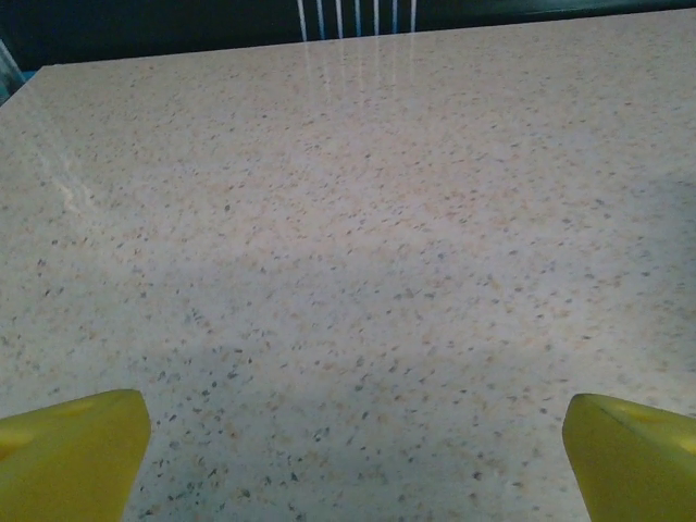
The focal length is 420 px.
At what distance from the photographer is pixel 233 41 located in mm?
436

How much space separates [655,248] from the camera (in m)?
0.208

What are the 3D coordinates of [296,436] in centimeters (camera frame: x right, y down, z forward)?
(-1.9, 6.6, 15.8)

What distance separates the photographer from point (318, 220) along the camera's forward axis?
0.238 metres

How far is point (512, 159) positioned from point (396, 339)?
0.151 metres

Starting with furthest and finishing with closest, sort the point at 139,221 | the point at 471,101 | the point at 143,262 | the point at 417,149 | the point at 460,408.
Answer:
the point at 471,101
the point at 417,149
the point at 139,221
the point at 143,262
the point at 460,408

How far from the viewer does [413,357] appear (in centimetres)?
17.7

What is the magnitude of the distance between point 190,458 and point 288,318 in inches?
2.70

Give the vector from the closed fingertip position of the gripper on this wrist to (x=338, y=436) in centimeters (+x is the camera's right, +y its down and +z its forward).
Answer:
(-0.5, 3.1, 6.4)

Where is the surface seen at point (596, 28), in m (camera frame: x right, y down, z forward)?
(0.234, -0.218, 0.394)

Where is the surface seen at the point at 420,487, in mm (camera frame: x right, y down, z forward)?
(25, 77, 143)

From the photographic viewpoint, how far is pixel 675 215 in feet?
0.727

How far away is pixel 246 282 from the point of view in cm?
21.1

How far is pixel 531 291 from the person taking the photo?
19.5cm

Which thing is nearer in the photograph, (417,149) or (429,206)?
(429,206)

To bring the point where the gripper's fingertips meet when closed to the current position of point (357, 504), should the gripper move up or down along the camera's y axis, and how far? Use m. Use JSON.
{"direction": "down", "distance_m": 0.048}

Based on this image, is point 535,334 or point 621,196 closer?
point 535,334

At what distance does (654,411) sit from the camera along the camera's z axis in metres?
0.080

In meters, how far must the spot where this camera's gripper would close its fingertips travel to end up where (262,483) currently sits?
0.077

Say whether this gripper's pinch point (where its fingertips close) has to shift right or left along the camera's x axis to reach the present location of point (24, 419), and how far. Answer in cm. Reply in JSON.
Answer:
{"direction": "left", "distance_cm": 6.0}

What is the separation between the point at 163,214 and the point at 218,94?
152mm

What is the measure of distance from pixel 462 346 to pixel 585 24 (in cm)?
39.1

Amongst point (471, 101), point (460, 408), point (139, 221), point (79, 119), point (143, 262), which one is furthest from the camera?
point (79, 119)

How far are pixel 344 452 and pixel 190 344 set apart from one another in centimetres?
8.4

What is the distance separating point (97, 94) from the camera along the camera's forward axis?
0.370 meters

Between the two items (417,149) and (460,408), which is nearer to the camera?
(460,408)

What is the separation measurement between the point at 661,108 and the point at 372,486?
1.043 feet
